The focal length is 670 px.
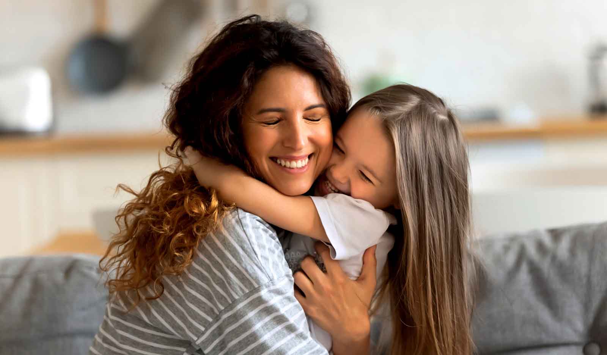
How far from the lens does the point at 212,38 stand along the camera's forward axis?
1319mm

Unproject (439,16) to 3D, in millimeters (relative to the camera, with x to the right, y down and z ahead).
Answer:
(830, -981, 4074)

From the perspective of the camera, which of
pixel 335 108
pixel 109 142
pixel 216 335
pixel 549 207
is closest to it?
pixel 216 335

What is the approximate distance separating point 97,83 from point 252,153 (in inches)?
125

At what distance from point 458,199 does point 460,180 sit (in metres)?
0.04

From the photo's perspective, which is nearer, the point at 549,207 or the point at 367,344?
the point at 367,344

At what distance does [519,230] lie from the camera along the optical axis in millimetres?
1783

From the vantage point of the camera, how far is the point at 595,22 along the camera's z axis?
4.01 meters

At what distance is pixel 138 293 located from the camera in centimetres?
120

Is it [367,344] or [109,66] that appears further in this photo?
[109,66]

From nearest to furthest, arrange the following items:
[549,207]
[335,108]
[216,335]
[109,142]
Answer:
[216,335]
[335,108]
[549,207]
[109,142]

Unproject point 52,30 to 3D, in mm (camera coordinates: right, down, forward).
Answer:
(-1565, -915, 4176)

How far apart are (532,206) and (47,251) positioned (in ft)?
4.62

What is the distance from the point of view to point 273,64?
1.26m

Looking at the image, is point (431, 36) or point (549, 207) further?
point (431, 36)

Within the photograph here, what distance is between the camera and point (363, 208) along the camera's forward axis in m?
1.31

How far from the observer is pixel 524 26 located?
4051 millimetres

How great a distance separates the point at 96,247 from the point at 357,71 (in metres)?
2.43

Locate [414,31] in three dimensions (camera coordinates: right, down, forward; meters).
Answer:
(0.68, -0.90, 4.10)

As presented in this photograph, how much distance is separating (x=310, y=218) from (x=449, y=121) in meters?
0.36

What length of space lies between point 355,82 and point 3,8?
7.37 feet

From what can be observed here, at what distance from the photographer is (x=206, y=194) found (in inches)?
49.8

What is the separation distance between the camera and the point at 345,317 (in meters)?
1.31
